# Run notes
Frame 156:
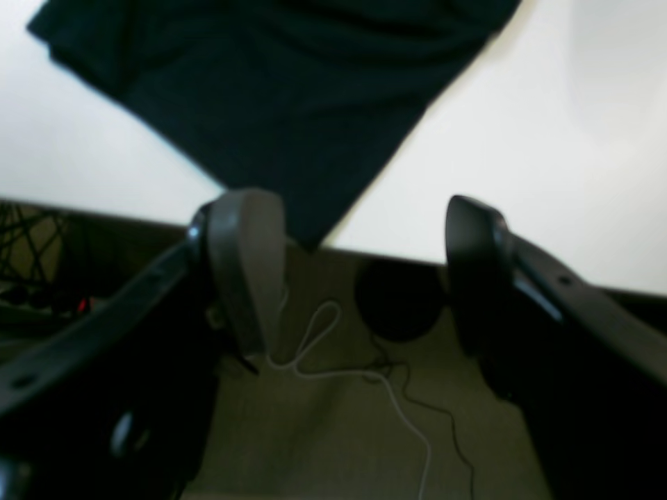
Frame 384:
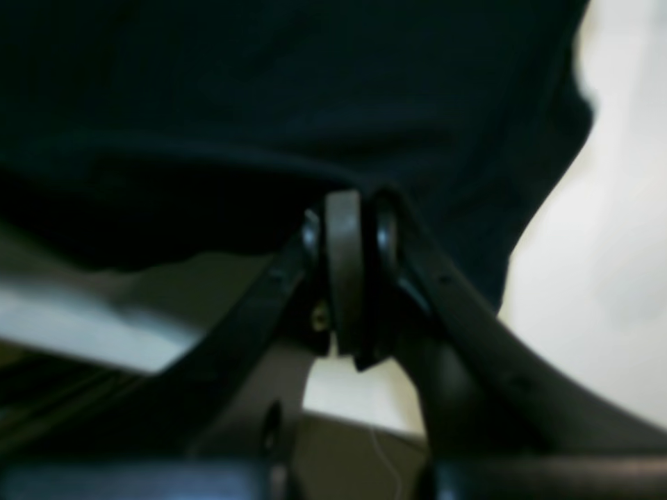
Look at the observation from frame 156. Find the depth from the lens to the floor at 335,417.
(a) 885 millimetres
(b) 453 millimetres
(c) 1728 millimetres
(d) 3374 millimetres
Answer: (a) 885 millimetres
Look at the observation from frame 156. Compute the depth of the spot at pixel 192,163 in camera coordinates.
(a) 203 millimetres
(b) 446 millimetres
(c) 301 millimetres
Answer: (a) 203 millimetres
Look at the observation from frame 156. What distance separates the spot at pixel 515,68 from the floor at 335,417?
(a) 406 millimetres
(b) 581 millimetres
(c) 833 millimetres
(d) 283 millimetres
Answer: (c) 833 millimetres
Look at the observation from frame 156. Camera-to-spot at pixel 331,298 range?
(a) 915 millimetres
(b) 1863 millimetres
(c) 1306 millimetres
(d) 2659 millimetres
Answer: (a) 915 millimetres
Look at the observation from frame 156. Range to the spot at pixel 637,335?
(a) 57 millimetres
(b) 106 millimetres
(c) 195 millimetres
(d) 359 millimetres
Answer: (a) 57 millimetres
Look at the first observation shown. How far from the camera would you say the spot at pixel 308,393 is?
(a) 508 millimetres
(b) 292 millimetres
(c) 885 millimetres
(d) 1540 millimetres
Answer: (c) 885 millimetres
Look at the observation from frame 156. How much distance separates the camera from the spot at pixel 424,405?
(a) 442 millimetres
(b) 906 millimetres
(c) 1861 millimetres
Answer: (b) 906 millimetres
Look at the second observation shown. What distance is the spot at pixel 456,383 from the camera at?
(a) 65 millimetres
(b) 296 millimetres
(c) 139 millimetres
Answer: (a) 65 millimetres
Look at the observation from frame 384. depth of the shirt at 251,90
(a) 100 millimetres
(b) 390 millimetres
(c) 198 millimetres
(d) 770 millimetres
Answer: (c) 198 millimetres
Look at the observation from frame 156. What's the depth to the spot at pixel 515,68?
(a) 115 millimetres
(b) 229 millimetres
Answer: (b) 229 millimetres
